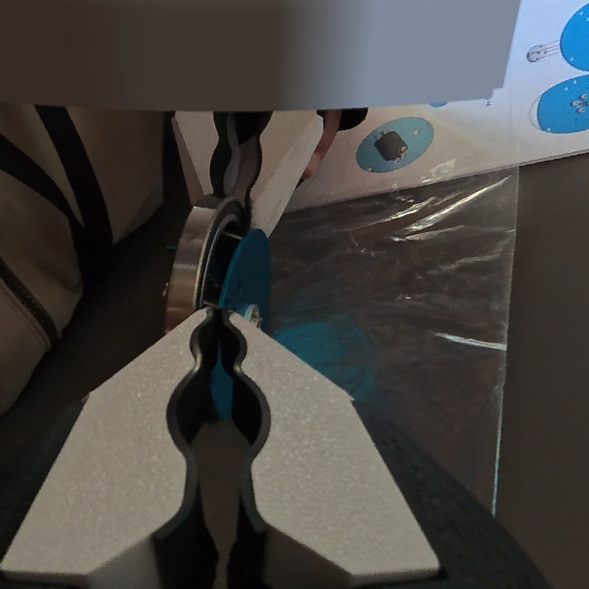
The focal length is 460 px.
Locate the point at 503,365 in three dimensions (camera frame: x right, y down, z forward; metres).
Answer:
(0.076, 0.029, 0.184)

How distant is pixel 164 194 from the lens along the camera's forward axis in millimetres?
348

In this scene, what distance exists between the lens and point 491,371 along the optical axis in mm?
184

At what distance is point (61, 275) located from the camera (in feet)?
1.004

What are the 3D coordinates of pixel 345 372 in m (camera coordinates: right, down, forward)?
(0.021, 0.036, 0.205)

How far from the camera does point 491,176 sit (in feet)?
0.784

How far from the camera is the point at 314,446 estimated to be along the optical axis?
8.3 centimetres

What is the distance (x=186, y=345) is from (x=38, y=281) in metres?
0.237

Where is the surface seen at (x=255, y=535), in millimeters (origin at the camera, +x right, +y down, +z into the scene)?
(-6, 37, 65)

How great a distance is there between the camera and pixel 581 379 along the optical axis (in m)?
0.173

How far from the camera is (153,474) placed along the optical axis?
0.072m

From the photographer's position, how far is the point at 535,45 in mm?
276

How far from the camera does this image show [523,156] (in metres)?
0.239
